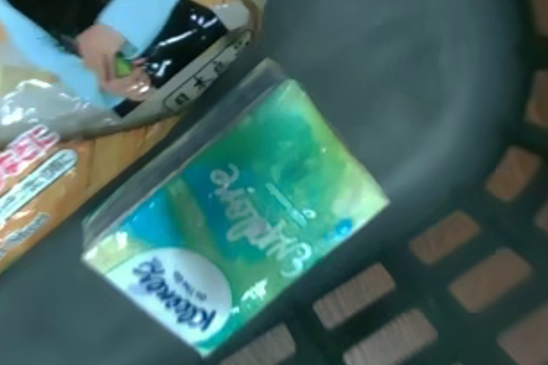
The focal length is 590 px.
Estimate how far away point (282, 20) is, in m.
0.168
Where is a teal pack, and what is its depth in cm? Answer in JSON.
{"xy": [272, 195], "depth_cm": 15.7}
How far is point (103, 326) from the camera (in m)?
0.189
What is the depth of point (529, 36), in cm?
17.3
